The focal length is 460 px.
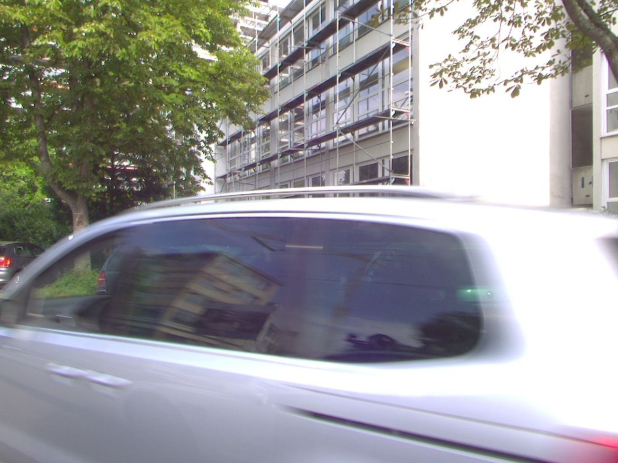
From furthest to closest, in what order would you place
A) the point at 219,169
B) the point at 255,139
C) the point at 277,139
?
the point at 219,169 > the point at 255,139 > the point at 277,139

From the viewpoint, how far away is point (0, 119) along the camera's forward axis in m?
15.0

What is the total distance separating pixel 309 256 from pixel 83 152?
13.2m

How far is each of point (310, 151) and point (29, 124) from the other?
10543 mm

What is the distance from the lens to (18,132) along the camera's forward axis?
53.5 feet

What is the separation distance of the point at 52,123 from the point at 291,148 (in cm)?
1035

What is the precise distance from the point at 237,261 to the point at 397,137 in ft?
46.8

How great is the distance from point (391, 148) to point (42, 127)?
10.4 m

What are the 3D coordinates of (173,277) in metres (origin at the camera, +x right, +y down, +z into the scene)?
(-1.07, 0.35, 3.73)

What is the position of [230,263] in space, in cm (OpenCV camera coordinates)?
(-30, 12, 183)

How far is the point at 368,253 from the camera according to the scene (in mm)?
1508

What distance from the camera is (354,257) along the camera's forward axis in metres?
1.56

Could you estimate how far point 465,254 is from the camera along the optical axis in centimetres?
134

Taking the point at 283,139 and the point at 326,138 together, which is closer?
the point at 326,138

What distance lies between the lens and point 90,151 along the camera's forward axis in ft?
43.2

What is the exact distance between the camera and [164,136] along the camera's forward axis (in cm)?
1844

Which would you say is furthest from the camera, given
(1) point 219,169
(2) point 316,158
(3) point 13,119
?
(1) point 219,169

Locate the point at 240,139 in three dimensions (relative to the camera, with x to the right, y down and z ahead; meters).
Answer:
(-4.08, -5.30, 28.10)

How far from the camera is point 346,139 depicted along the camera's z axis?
18.4 m

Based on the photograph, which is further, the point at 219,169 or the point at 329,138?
the point at 219,169

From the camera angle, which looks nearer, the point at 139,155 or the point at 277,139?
the point at 139,155

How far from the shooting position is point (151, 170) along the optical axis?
18.7m

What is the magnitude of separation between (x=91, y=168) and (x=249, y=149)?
530 inches
